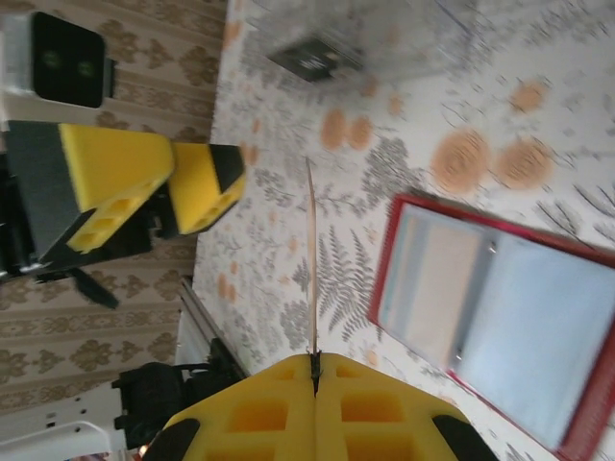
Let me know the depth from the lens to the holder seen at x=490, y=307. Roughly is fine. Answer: About 8 in
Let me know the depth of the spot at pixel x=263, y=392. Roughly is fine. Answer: About 3 in
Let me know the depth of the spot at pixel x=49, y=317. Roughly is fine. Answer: About 26 in
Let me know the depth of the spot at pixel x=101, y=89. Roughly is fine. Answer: About 8 in
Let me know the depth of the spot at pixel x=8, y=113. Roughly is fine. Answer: About 7 in
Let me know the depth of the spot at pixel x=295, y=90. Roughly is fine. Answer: About 17 in
